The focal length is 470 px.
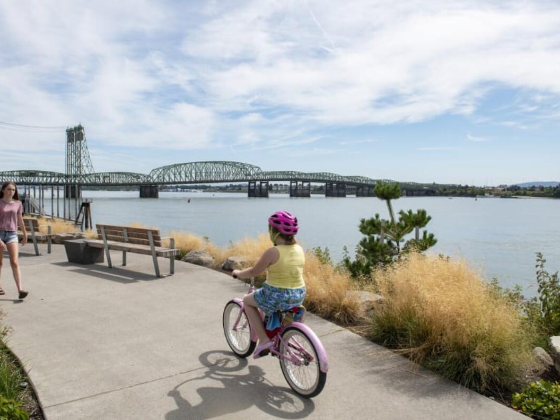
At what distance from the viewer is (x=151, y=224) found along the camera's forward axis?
42809 millimetres

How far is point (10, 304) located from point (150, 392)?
3.85 meters

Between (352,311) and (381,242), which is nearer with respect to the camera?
(352,311)

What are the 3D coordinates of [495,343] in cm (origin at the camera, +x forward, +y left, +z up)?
(433, -197, -122)

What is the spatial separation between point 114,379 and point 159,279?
14.5 feet

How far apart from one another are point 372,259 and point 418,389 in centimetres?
556

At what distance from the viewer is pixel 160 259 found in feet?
35.6

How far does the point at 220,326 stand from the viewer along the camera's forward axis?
18.7 feet

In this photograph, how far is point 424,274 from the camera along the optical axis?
5560mm

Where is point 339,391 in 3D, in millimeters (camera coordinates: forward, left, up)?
(3996, -502, -1545)

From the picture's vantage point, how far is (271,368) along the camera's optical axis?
450 cm

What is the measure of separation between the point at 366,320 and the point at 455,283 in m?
1.25

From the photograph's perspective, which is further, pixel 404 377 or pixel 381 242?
pixel 381 242

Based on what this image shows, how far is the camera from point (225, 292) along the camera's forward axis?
7.47 metres

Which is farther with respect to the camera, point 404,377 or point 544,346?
point 544,346

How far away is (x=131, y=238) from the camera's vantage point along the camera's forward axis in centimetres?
919

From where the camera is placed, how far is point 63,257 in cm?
1084

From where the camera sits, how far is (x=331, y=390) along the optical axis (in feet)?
13.2

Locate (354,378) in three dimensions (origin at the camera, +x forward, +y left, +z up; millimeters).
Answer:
(4280, -677, -1533)

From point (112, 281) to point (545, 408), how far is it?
6748 mm

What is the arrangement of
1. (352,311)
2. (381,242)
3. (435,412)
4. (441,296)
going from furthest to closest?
(381,242), (352,311), (441,296), (435,412)

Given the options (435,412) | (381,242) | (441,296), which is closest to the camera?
(435,412)

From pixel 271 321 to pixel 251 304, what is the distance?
25cm
